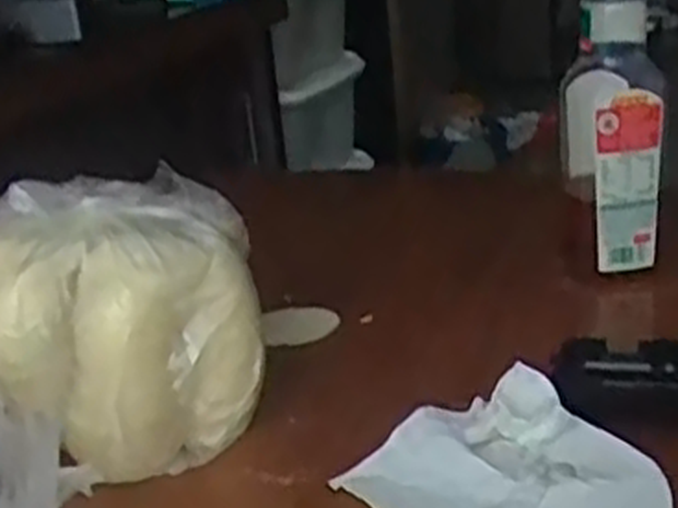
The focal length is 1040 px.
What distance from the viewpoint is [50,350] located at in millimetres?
498

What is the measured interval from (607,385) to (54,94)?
3.451 feet

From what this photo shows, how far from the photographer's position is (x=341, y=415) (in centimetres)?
55.2

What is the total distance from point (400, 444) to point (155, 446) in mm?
119

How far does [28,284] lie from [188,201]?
0.10m

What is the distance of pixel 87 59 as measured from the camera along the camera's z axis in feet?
4.60

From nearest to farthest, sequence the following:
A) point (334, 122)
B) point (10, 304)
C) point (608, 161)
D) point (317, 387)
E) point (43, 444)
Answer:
1. point (43, 444)
2. point (10, 304)
3. point (317, 387)
4. point (608, 161)
5. point (334, 122)

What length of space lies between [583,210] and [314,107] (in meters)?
1.11

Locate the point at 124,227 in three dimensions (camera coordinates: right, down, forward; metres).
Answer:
(-0.103, -0.013, 0.504)

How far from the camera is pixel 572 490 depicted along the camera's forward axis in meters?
0.45

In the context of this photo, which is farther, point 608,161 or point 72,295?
point 608,161

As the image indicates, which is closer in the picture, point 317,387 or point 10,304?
point 10,304

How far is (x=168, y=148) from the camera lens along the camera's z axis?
1.46 m

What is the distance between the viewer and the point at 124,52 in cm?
140.8

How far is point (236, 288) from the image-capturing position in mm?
508

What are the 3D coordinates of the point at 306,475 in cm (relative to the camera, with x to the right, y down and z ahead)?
(-1.5, 10.6, 49.3)

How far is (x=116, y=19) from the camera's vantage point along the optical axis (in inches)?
54.59

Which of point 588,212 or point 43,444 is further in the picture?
point 588,212

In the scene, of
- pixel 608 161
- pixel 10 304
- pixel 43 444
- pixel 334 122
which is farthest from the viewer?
pixel 334 122

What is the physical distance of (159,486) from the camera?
0.51 metres

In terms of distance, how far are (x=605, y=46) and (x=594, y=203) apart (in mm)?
103

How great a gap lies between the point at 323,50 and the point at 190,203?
1200mm

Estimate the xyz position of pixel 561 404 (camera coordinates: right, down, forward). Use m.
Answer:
(0.105, 0.071, 0.484)
